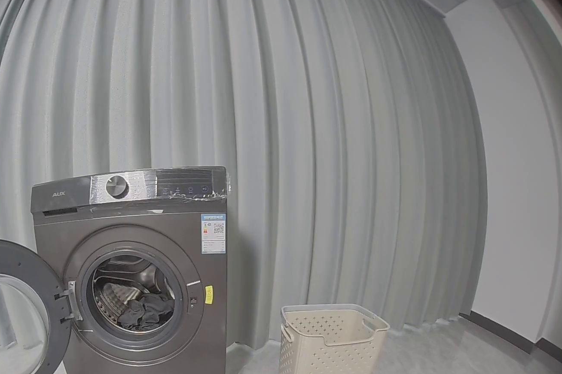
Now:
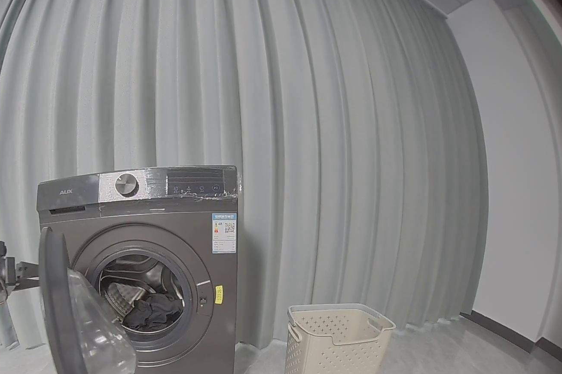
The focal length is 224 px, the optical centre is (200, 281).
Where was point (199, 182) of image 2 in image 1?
[188, 183]
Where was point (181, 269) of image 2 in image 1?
[171, 269]
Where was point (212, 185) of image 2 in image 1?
[200, 186]
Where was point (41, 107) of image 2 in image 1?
[37, 110]
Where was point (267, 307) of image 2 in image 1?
[262, 308]
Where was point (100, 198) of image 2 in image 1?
[91, 200]
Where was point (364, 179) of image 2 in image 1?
[360, 178]
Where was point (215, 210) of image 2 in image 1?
[204, 211]
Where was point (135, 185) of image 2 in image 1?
[125, 187]
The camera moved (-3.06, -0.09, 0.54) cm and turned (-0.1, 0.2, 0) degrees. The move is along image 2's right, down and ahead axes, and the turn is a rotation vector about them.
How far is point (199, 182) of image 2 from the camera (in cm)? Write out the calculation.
Match in image 1: (188, 183)
Lens distortion: small
Corrected for the turn = (188, 183) rotated by (0.1, -0.2, 0) degrees = (187, 183)
Disparity in x = 187 - 199 = -12 px
Pixels from centre = 187 - 200 = -13 px
Depth = (focal length * move right - pixels from centre * move ahead) / disparity = (224 * (-3.06) - (-13) * 0.54) / (-12) = (-685.44 - (-7.02)) / (-12) = -678.42 / (-12) = 56.5 cm
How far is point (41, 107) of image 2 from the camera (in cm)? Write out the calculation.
Match in image 1: (37, 110)
Lens distortion: too large to triangulate
Depth ~ 81.4 cm
